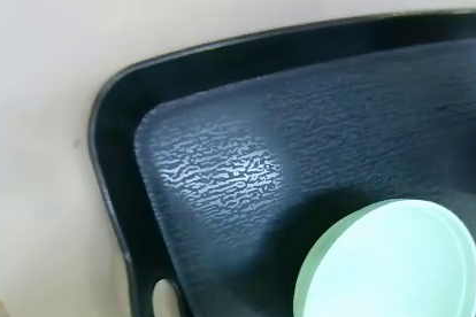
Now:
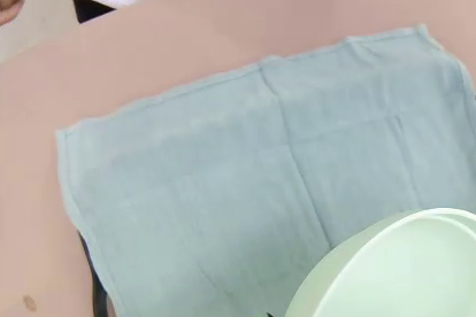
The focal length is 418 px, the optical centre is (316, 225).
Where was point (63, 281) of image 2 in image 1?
[57, 269]
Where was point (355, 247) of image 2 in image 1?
moved
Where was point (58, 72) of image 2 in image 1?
out of view
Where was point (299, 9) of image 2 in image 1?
out of view
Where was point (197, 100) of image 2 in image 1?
out of view
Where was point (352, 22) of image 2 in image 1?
out of view
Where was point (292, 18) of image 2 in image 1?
out of view
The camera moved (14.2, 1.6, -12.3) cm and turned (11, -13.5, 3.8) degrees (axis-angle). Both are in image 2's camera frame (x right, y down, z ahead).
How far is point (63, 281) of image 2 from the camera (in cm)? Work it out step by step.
Same point in image 1: (57, 269)
Lens distortion: too large to triangulate
Depth ≈ 32.4 cm
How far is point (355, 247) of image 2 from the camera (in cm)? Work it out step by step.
Same point in image 1: it moved, so can't triangulate
Depth ≈ 13.7 cm
